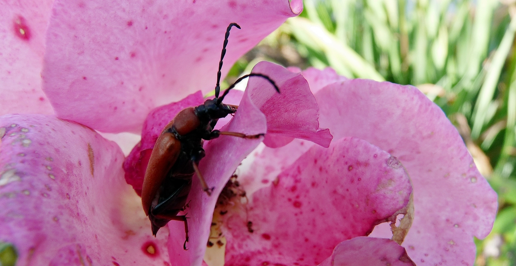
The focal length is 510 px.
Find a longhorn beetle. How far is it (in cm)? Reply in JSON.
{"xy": [186, 153], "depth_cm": 5.6}
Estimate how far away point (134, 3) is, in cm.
5.6
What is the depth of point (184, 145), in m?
0.056
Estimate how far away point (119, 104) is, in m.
0.063
